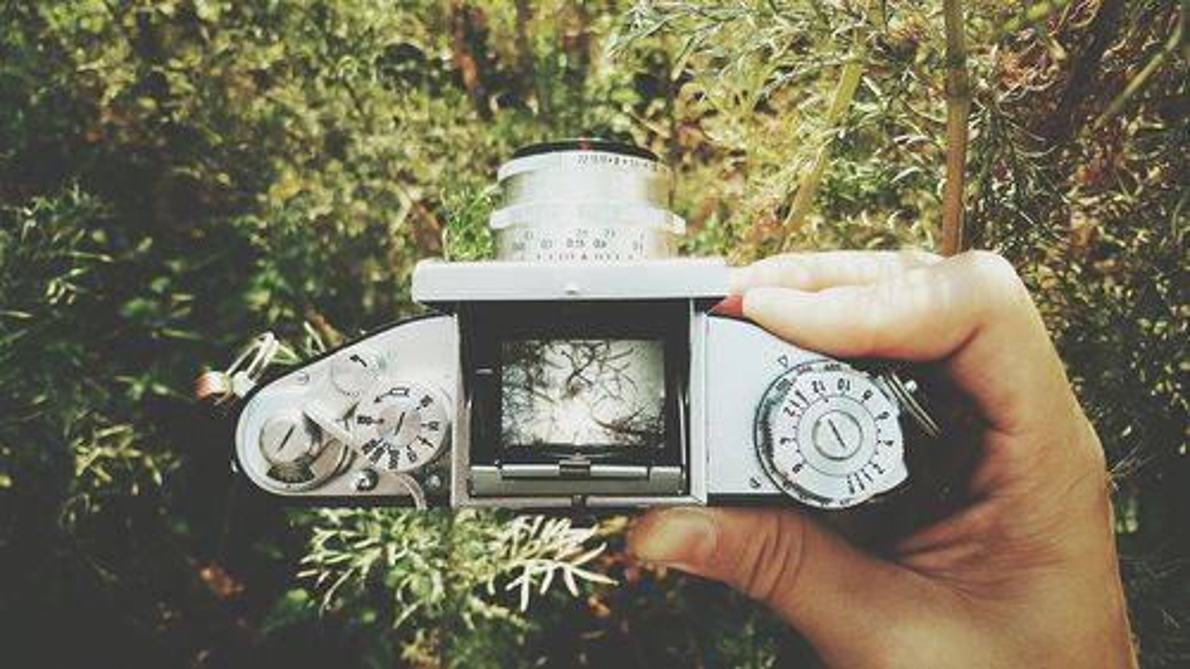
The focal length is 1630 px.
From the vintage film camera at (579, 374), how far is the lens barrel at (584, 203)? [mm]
37 mm

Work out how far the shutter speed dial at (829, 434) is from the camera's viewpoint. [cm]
34.6 cm

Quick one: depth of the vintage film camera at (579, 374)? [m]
0.353 m

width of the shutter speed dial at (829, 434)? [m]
0.034 m

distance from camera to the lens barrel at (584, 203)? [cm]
35.5 cm

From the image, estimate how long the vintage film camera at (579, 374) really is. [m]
0.142 m

